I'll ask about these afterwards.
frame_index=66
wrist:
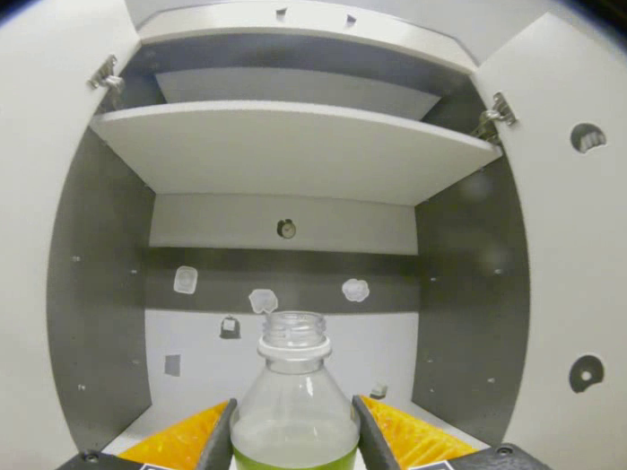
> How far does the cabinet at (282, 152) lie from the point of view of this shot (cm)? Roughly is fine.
36 cm from the camera.
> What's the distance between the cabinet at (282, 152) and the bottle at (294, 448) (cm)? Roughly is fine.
Roughly 35 cm.
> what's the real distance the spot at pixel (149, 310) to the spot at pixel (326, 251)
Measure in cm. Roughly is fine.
32 cm or so.
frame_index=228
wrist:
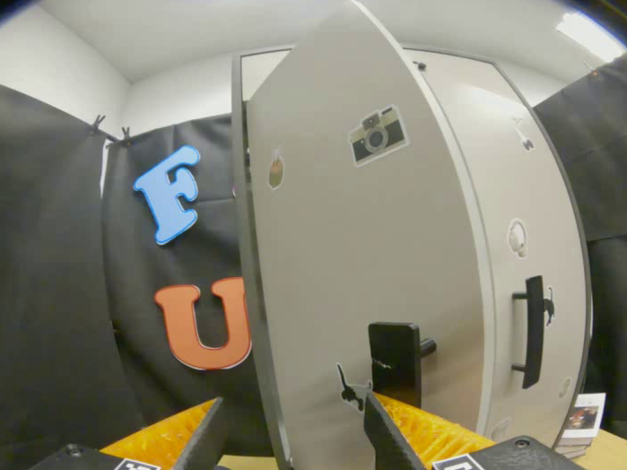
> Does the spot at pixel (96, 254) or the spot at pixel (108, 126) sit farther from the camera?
The spot at pixel (108, 126) is further.
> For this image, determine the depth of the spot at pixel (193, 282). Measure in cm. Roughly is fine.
Estimated at 80 cm.
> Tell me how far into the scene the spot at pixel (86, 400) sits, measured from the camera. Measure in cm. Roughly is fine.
The spot at pixel (86, 400) sits about 46 cm away.
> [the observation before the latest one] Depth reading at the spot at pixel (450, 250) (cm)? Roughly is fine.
Maybe 41 cm.
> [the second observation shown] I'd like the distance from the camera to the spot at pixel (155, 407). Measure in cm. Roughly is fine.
Its depth is about 67 cm.
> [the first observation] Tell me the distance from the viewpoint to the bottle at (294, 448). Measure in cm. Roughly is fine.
It's about 8 cm away.
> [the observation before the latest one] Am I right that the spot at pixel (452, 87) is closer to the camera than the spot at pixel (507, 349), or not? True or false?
false
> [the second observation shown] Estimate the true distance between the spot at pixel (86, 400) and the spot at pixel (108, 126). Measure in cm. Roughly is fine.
About 143 cm.
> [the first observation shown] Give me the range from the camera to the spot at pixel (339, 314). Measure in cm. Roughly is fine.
About 45 cm.
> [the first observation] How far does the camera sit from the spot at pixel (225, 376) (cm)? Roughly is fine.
Somewhere near 39 cm.
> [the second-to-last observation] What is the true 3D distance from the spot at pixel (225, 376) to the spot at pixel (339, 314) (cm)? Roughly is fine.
They're about 22 cm apart.
